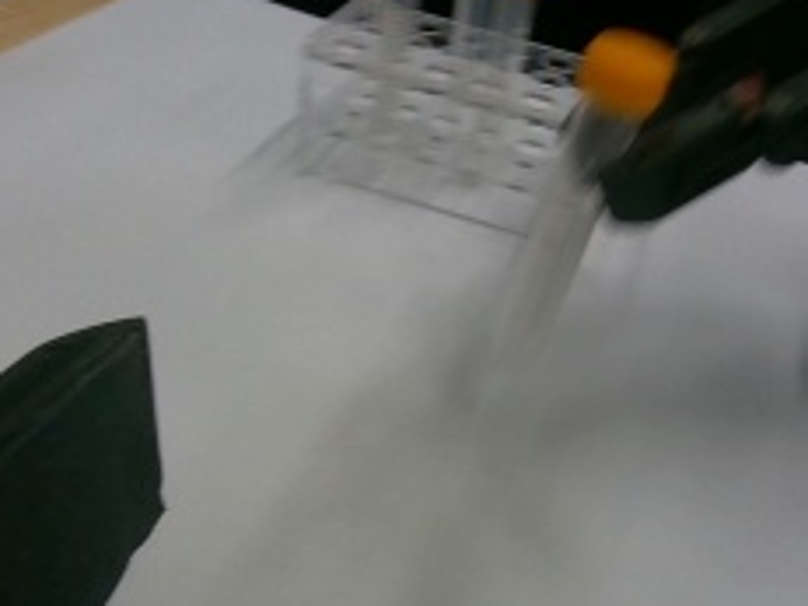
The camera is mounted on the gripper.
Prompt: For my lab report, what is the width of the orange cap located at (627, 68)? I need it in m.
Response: about 0.021 metres

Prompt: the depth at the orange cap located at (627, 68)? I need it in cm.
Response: about 18.0 centimetres

